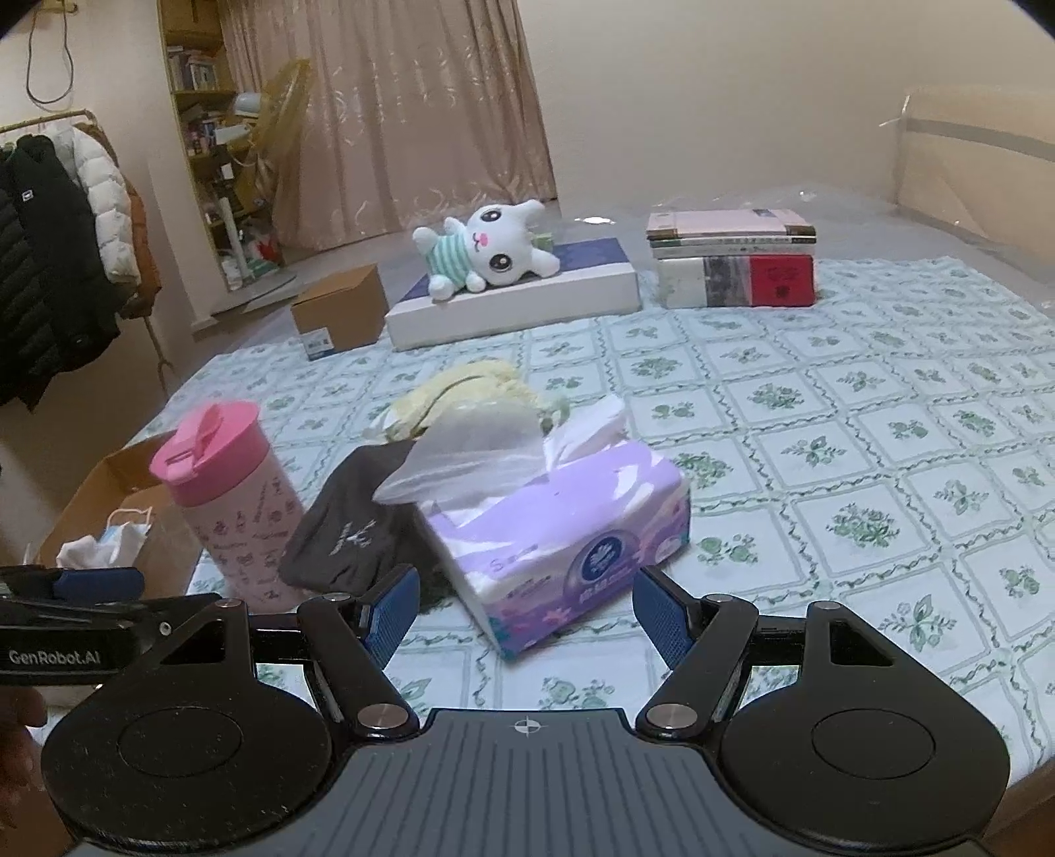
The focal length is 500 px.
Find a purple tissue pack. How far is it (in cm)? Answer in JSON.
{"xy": [562, 546], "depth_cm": 24.1}
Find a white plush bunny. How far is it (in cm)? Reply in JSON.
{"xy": [488, 251], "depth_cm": 62.6}
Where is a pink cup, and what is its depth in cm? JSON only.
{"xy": [221, 471], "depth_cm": 26.6}
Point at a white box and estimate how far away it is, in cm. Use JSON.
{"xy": [591, 290], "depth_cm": 62.9}
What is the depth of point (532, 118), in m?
1.734
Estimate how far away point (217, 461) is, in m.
0.262
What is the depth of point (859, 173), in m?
1.179
